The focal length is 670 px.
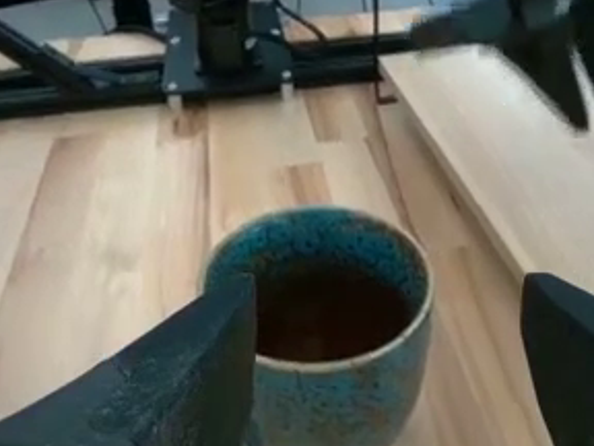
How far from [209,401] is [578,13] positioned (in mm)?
382

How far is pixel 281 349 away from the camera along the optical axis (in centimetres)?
34.4

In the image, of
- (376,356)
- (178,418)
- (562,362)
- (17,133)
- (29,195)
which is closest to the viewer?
(178,418)

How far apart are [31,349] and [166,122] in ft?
0.882

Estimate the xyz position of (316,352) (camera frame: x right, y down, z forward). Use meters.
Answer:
(0.011, 0.066, 0.349)

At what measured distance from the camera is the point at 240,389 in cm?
9.4

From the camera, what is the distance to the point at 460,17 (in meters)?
0.345

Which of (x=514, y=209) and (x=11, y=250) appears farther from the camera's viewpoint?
(x=11, y=250)

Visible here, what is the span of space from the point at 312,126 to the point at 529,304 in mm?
512

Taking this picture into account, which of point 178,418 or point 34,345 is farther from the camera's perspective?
point 34,345

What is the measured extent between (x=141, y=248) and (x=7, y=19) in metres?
0.541

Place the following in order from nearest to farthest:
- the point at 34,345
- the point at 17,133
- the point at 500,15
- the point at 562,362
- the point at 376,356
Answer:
the point at 562,362 < the point at 376,356 < the point at 500,15 < the point at 34,345 < the point at 17,133

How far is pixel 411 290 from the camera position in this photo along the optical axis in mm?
302

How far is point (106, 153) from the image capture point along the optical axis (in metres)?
0.587

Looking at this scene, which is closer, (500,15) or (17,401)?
(500,15)

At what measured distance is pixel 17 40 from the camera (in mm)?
605

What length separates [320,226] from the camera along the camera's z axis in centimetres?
32.6

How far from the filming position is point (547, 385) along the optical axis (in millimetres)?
95

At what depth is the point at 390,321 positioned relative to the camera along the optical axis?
322 mm

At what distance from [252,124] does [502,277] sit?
277 mm

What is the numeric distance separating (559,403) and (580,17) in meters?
0.354

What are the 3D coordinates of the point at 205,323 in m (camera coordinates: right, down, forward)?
(-0.011, 0.013, 0.086)

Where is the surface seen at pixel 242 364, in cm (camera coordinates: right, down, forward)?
(-0.7, 2.0, 9.5)
